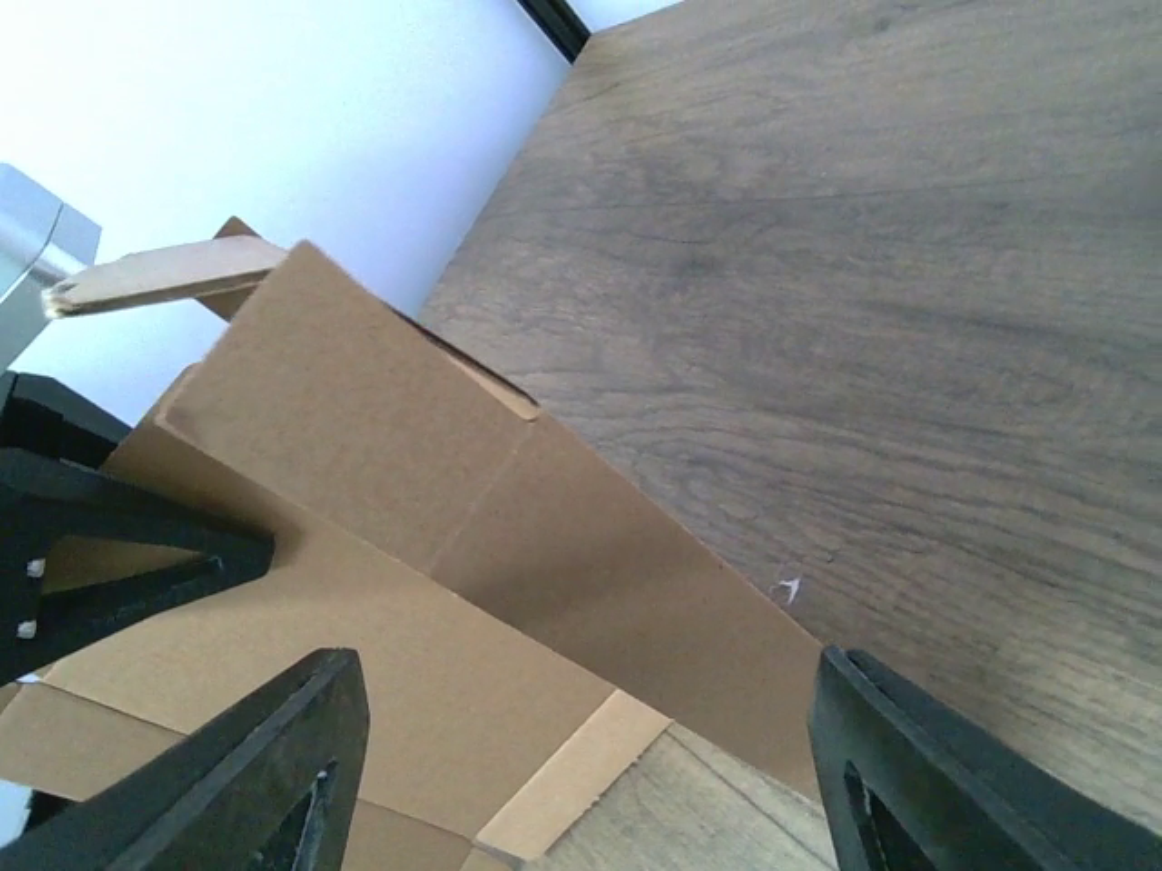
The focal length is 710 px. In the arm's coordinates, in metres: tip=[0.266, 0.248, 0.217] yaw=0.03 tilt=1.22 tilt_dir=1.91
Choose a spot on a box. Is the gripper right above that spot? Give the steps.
Box: at (534, 617)
Going straight down, the gripper lands at: (1011, 863)
Offset right in the picture ≈ -0.035 m
Offset up in the picture ≈ 0.029 m
Picture right, in the arm's axes = (cos(yaw), sin(yaw)) = (cos(0.03), sin(0.03)) = (1.000, 0.030)
Picture up, in the arm's axes = (-sin(yaw), cos(yaw)) = (-0.030, 1.000)
Move = offset right × picture right + offset up × picture up = -0.035 × (1.000, 0.030) + 0.029 × (-0.030, 1.000) = (-0.036, 0.028) m
New position = tip + move = (0.266, 0.248) + (-0.036, 0.028) = (0.230, 0.276) m
Length of the move = √((-0.036)² + 0.028²) = 0.046 m
Lined up (within 0.02 m)? 0.046 ≥ 0.02, so no
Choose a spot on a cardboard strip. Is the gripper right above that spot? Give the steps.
Cardboard strip: at (623, 726)
Going straight down, the gripper lands at: (1011, 863)
Offset right in the picture ≈ -0.132 m
Offset up in the picture ≈ 0.059 m
Picture right, in the arm's axes = (cos(yaw), sin(yaw)) = (cos(0.03), sin(0.03)) = (1.000, 0.030)
Picture up, in the arm's axes = (-sin(yaw), cos(yaw)) = (-0.030, 1.000)
Move = offset right × picture right + offset up × picture up = -0.132 × (1.000, 0.030) + 0.059 × (-0.030, 1.000) = (-0.134, 0.055) m
New position = tip + move = (0.266, 0.248) + (-0.134, 0.055) = (0.132, 0.303) m
Length of the move = √((-0.134)² + 0.055²) = 0.145 m
Lined up (within 0.02 m)? 0.145 ≥ 0.02, so no
